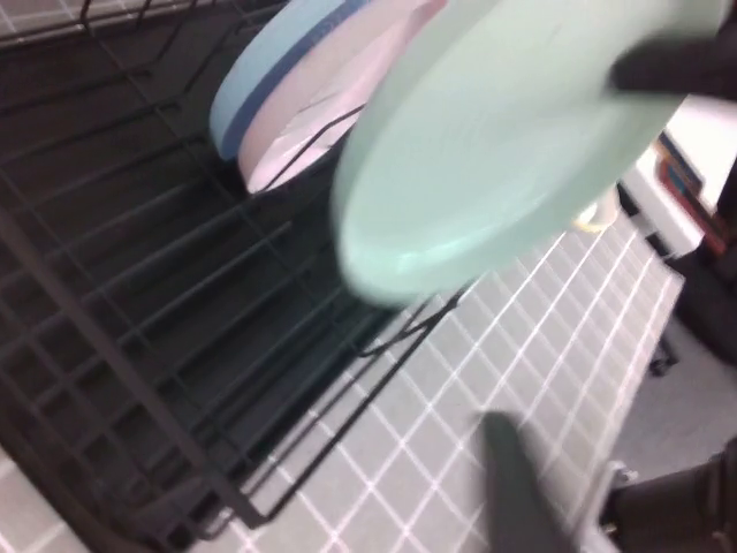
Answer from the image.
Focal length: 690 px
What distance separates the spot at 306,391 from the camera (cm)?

47.0 cm

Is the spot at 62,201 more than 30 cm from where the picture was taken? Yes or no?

Yes

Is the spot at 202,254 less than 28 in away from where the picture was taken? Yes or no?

Yes

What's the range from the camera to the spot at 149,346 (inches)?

15.8 in

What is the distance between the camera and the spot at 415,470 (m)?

0.499 m

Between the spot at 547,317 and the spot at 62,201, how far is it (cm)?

45.0 cm

